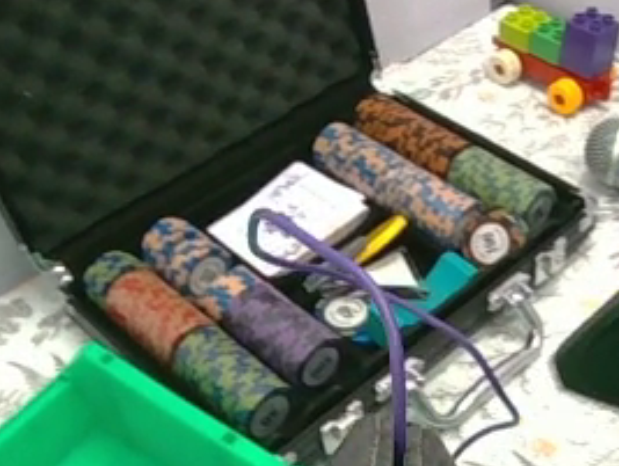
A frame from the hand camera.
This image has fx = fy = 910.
Camera-to-surface at [448, 362] range, in millimeters? No need to be exact.
=> ~553 mm
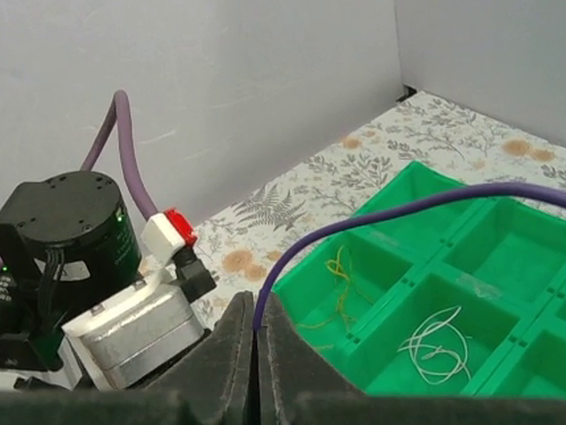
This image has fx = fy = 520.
Camera-to-surface at [339, 353] range, in millimeters? No need to be exact.
=> ~506 mm
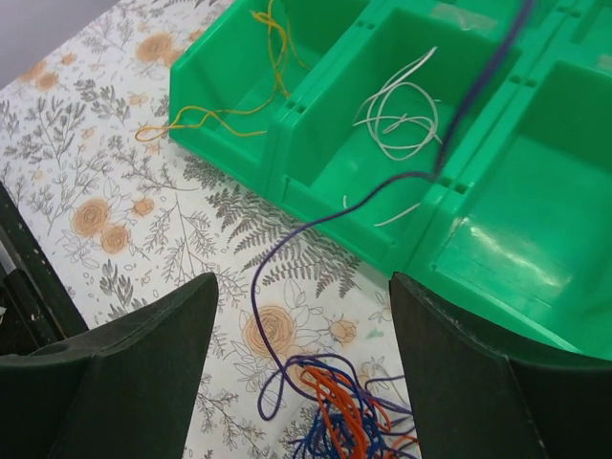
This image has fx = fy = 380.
Camera-to-surface at [554, 362] range, in millimeters? No need to be exact.
=> ~62 mm
